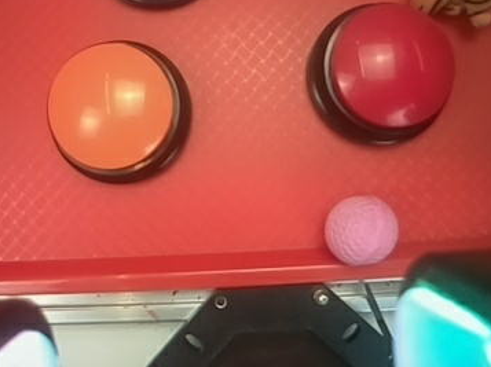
[request] Imagine someone sliding the small pale pink ball over to the tray at [230, 242]. Right or left, in the image?
[reply] Left.
[request] Is the width of the small pale pink ball greater than 60 millimeters? (Y/N)
[reply] N.
